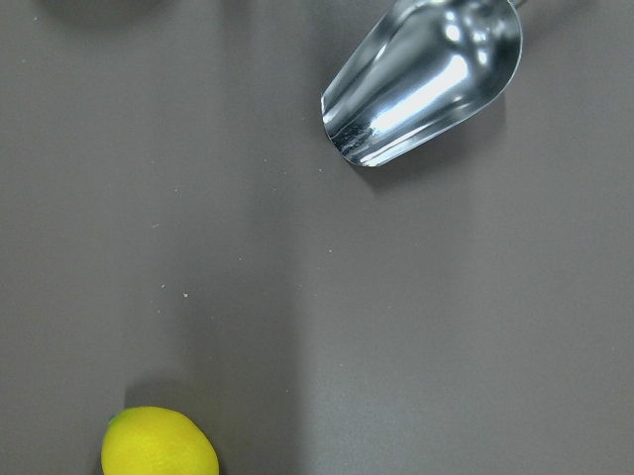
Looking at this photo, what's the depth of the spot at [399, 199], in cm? 35.1 centimeters.
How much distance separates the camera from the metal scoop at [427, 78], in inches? 12.9 inches.
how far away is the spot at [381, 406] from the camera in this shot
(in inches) 13.7 inches.
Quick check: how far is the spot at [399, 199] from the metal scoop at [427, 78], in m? 0.089 meters.
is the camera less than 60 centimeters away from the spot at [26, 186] Yes.
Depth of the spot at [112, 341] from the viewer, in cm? 36.4 centimeters.
